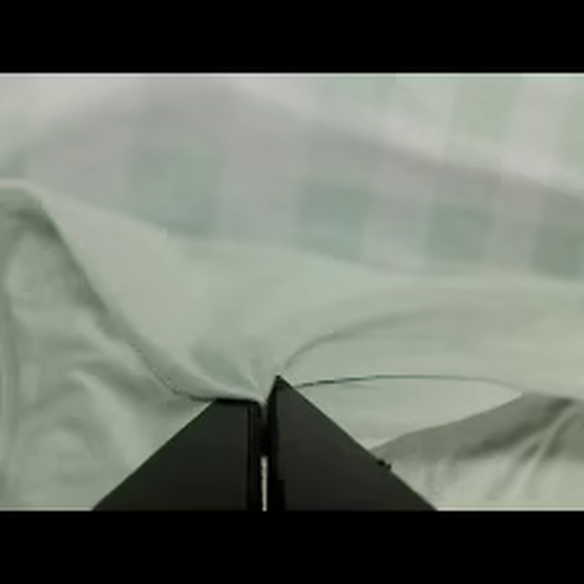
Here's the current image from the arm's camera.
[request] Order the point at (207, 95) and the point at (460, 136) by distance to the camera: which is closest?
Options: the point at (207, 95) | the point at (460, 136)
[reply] the point at (207, 95)
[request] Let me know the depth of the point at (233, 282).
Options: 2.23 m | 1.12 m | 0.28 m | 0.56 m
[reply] 0.28 m
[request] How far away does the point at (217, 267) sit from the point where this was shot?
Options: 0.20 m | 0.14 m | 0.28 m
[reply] 0.28 m
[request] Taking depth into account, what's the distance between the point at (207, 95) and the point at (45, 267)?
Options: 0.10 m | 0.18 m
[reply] 0.10 m
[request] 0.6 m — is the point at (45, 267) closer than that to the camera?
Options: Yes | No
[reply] Yes
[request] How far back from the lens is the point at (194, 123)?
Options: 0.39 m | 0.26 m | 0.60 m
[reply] 0.26 m
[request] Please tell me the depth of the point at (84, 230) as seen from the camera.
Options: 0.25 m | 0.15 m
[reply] 0.25 m
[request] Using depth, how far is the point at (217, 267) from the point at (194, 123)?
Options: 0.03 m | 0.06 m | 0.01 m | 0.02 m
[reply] 0.06 m
